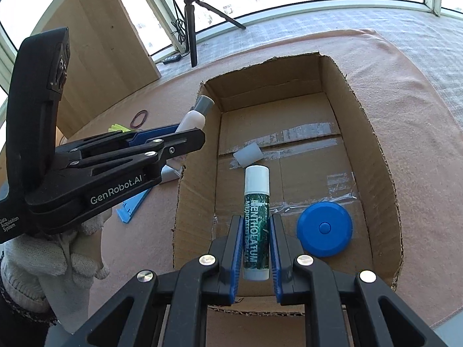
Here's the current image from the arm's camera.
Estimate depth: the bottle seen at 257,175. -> 12.7 centimeters.
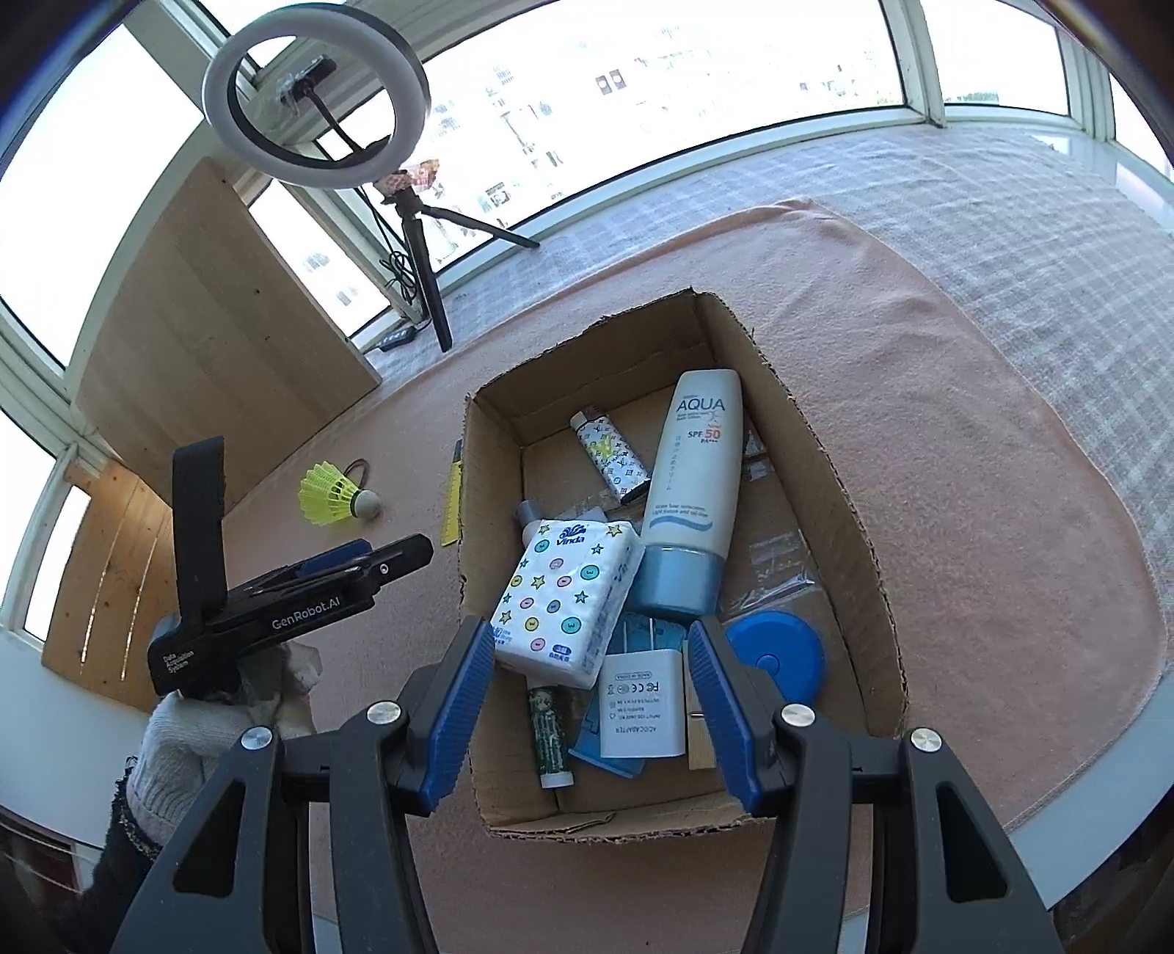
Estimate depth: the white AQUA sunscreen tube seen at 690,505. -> 21.4 centimeters.
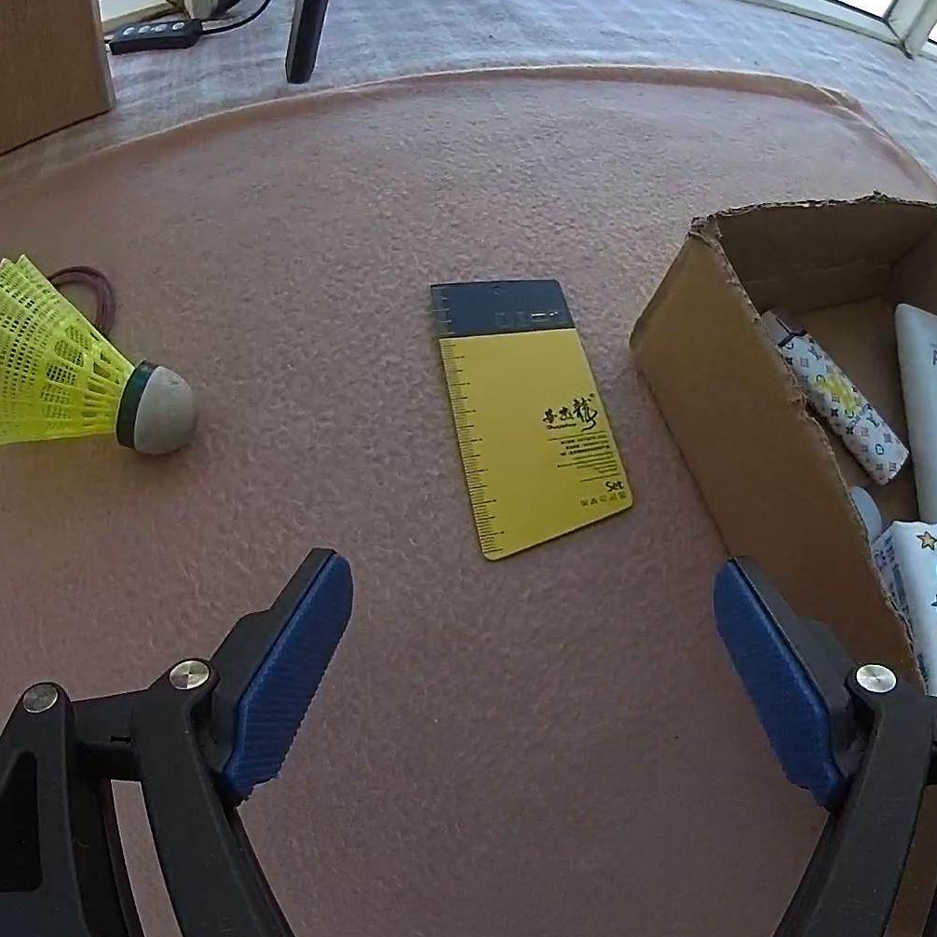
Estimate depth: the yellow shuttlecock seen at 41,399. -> 11.8 centimeters.
